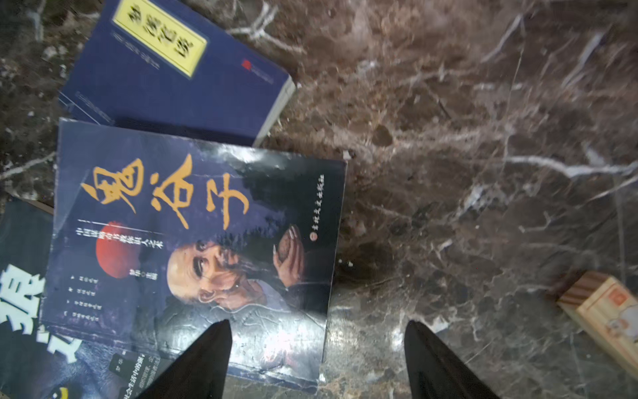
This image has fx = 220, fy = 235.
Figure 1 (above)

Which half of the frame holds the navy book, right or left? Left.
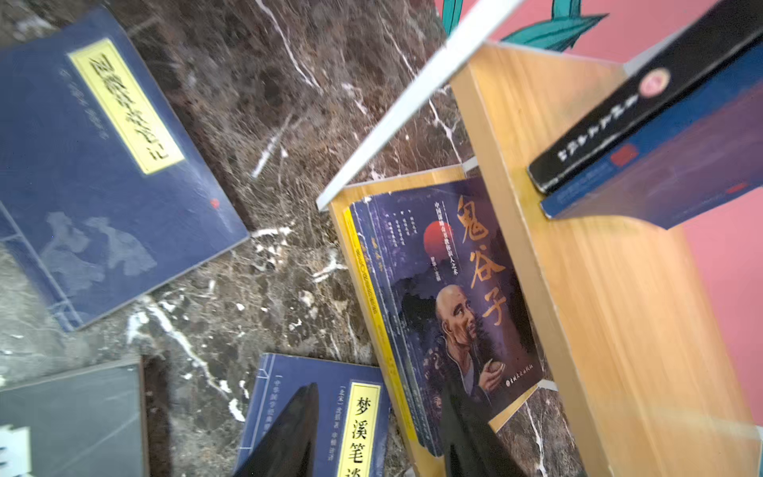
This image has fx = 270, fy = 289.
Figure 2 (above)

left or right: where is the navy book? Left.
